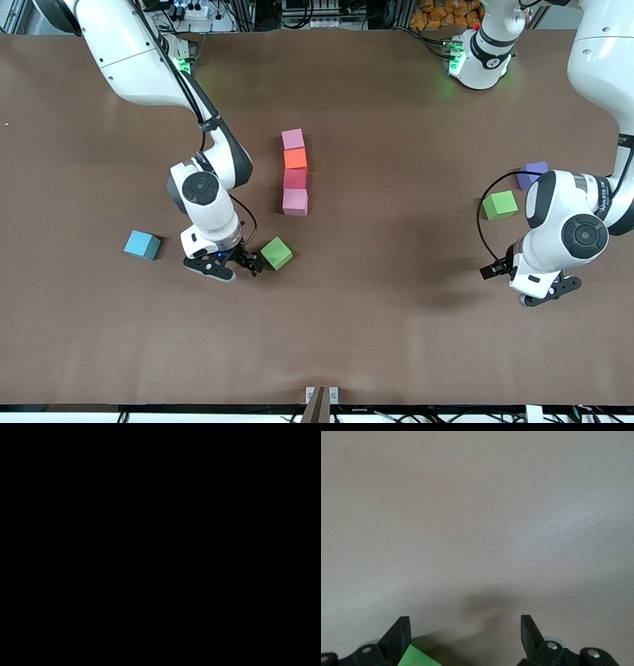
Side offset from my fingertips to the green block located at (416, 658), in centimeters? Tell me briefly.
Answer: 5.6 cm to the left, more or less.
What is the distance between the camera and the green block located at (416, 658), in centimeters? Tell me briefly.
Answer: Roughly 20.3 cm.
